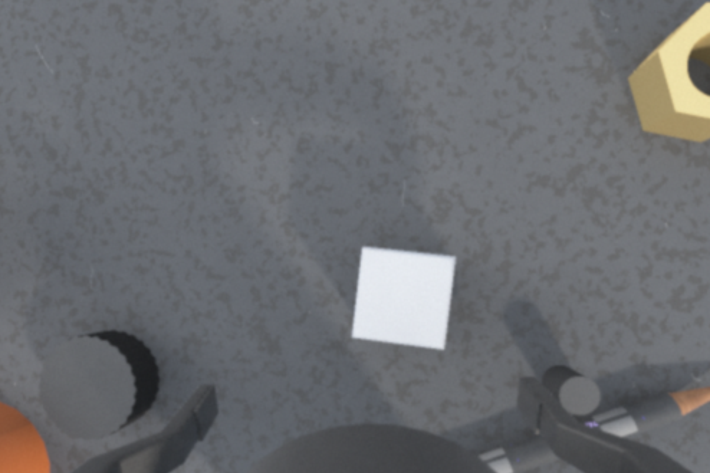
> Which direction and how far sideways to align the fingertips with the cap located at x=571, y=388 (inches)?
Something like 3.0 inches to the right.
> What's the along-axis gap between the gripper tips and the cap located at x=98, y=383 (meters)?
Around 0.026 meters to go.
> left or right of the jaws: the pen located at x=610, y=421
Right.
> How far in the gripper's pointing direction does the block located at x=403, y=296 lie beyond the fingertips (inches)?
About 0.3 inches.
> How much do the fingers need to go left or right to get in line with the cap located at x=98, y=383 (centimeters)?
Maybe 11.5 centimeters to the left.
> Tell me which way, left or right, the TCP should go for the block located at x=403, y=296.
From what I can see, right.
